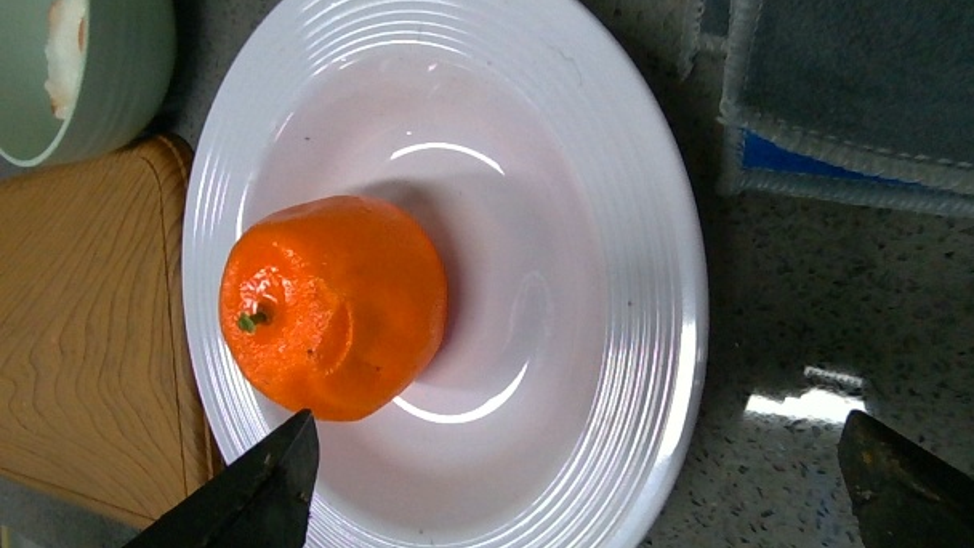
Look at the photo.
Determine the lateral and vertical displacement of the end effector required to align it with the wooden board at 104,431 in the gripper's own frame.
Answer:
239 mm to the left, then 182 mm down
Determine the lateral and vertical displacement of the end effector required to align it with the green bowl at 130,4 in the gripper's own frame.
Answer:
173 mm to the left, then 38 mm up
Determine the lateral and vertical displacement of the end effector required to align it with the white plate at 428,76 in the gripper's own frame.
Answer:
35 mm to the left, then 25 mm up
